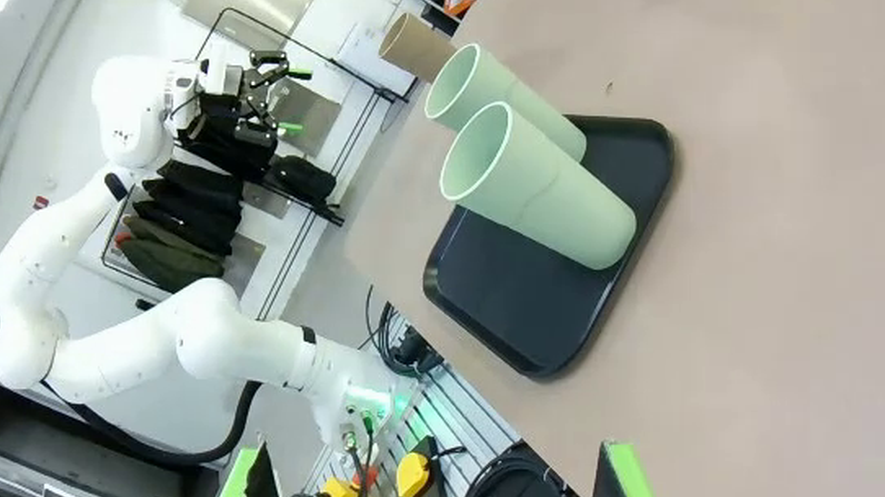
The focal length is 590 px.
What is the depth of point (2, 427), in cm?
412.5
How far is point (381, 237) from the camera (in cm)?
100.0
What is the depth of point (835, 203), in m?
0.332
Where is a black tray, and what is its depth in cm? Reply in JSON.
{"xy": [524, 299], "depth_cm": 59.4}
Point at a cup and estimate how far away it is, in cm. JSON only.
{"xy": [503, 169], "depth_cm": 41.7}
